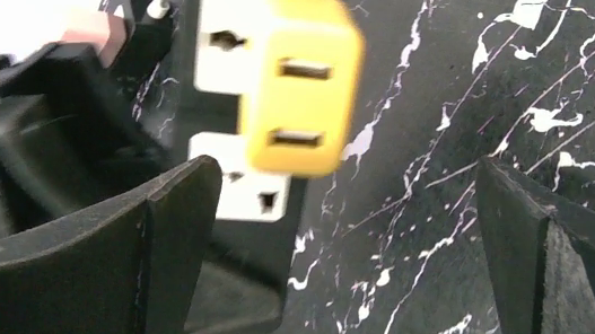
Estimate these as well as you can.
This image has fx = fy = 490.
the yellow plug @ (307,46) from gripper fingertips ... 4.7 cm
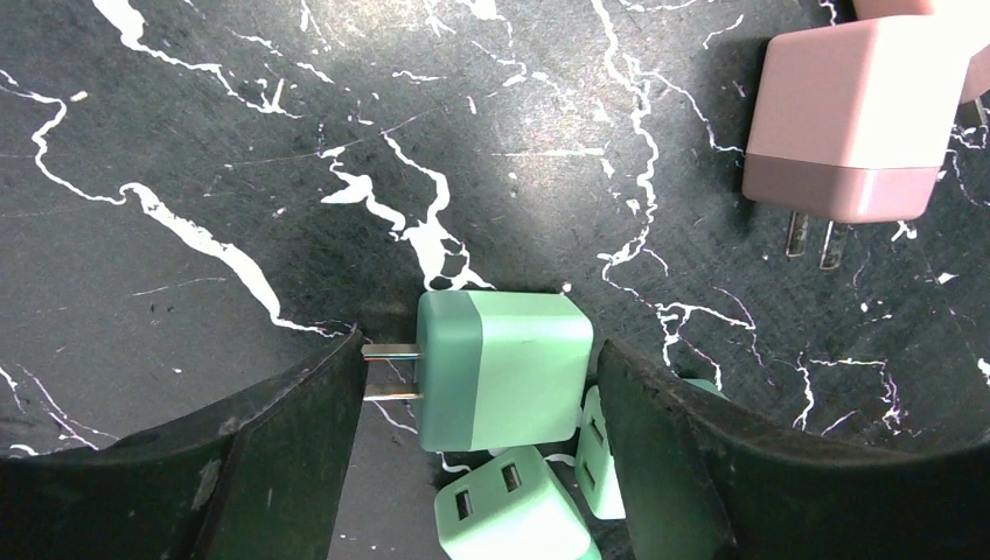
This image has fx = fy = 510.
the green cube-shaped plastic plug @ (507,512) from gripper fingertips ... 5.4 cm
